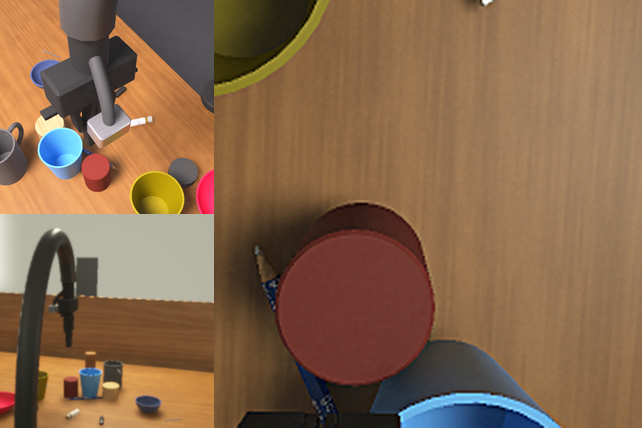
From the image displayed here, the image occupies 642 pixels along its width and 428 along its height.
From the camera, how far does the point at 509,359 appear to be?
0.992 feet

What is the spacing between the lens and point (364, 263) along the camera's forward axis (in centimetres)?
22.8

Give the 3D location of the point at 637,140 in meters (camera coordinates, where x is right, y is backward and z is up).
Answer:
(0.085, -0.291, 0.030)

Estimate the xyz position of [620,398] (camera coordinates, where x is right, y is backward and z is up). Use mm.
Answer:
(81, -308, -77)

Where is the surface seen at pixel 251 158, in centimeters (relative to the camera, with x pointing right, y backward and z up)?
(-7.0, -28.3, 2.2)

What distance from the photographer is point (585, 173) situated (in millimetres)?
292

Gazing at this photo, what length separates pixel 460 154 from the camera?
0.29 meters

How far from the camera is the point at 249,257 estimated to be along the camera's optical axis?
289mm

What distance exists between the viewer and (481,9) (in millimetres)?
279

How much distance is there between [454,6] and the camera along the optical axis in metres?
0.28

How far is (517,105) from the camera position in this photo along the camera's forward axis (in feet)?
0.94

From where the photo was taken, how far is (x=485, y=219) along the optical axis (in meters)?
0.29
